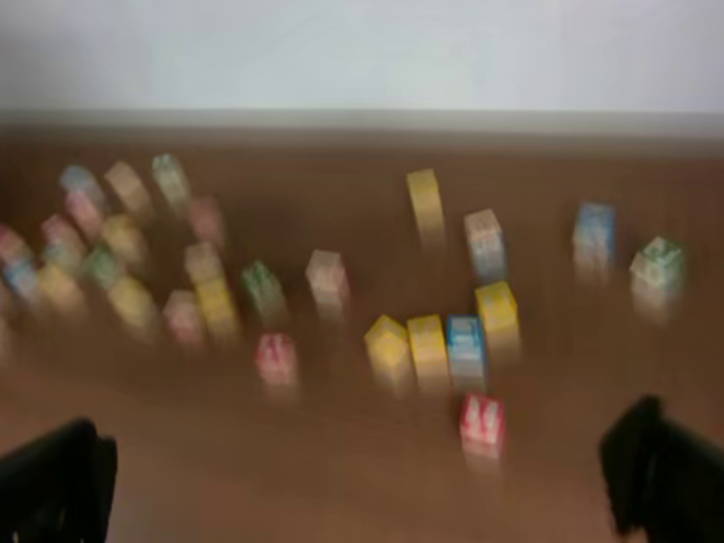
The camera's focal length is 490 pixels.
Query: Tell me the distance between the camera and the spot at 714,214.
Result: 49.9 centimetres.
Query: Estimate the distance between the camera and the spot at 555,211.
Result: 53.6 centimetres.
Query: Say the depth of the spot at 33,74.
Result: 76.2 centimetres.
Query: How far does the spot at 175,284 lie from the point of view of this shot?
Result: 58.2 centimetres.
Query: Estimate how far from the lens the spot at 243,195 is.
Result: 64.3 centimetres.
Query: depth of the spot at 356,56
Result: 59.4 centimetres.
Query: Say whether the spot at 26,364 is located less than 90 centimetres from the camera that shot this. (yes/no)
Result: Yes.
